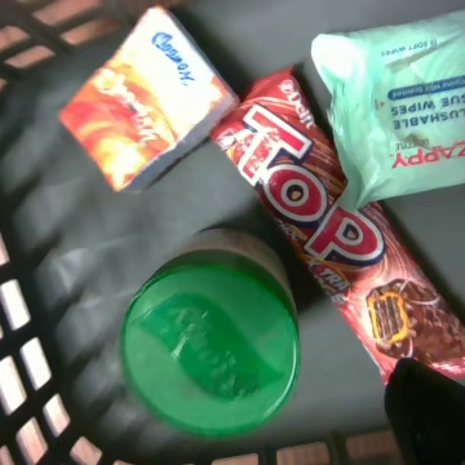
If the pale green plastic packet located at column 460, row 88 is going to bump into the red packet located at column 354, row 253 by moving sideways, it has to move which way in the picture, left or right?
Answer: Left.
From the camera's view, which side of the red packet located at column 354, row 253 should you push, left or right, to slide it toward the pale green plastic packet located at column 460, row 88?
Answer: Left.
